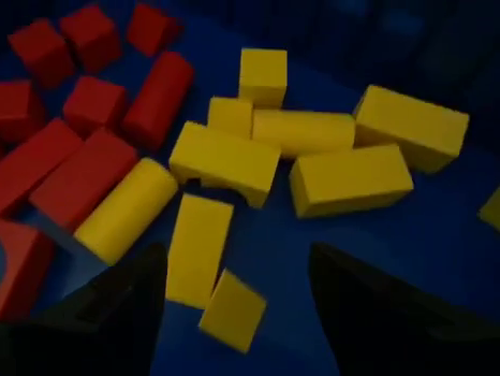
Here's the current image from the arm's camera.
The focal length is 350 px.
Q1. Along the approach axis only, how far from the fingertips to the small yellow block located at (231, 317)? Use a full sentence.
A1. Counting only the direction the gripper points, the small yellow block located at (231, 317) is ahead of the jaw tips by 6 centimetres.

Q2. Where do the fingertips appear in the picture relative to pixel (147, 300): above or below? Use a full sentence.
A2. In the picture, the fingertips are above pixel (147, 300).

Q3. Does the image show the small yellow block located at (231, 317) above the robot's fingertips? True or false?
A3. False.

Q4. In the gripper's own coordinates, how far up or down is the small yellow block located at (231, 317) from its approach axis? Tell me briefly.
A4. It's 7 centimetres down.

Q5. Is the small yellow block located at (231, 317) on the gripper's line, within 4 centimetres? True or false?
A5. False

